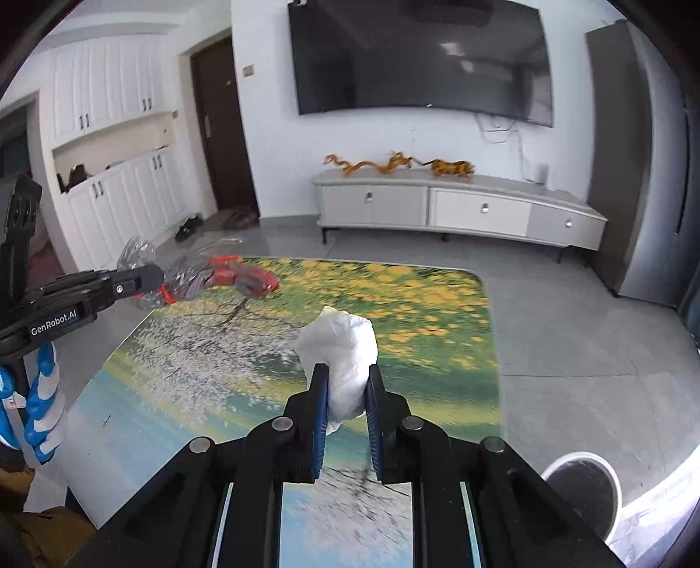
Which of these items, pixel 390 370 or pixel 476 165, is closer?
pixel 390 370

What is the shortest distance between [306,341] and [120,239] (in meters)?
2.488

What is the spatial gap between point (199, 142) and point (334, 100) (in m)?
1.811

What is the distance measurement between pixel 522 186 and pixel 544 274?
1.723 ft

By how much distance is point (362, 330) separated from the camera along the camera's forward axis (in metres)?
0.119

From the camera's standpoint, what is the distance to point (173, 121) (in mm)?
1835

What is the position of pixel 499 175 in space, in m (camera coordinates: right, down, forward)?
(0.953, -0.799, 1.329)

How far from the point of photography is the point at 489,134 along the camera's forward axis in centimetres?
119.2

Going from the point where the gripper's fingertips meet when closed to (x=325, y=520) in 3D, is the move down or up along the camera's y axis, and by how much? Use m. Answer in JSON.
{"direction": "down", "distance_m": 0.144}

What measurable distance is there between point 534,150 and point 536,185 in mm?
233

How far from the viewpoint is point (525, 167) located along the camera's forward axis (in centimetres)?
123.7

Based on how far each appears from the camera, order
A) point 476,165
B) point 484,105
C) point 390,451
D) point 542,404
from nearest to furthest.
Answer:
point 390,451, point 542,404, point 484,105, point 476,165

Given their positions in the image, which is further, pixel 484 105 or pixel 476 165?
pixel 476 165

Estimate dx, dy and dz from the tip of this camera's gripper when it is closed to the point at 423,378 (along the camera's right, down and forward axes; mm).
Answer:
(85, 45, 152)

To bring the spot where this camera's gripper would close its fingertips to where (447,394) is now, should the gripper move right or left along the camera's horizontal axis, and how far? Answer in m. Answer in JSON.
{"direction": "right", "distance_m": 0.107}

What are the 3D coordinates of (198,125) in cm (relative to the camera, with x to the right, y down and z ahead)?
(-154.6, -188.6, 205.9)

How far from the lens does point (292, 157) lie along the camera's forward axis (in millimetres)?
1592

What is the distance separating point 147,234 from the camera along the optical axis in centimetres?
193.9

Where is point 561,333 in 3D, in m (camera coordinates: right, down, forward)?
(0.905, 0.120, 0.853)

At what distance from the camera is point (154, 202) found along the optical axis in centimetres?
192.9

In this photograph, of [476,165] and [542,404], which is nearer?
[542,404]

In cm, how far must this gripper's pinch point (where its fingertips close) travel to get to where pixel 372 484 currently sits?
13.8

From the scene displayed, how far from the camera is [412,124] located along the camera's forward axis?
1279 millimetres

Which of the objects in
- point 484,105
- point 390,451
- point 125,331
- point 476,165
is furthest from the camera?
point 476,165

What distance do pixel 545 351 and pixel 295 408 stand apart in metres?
1.061

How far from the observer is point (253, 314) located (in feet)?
1.321

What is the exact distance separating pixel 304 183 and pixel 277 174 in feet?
0.722
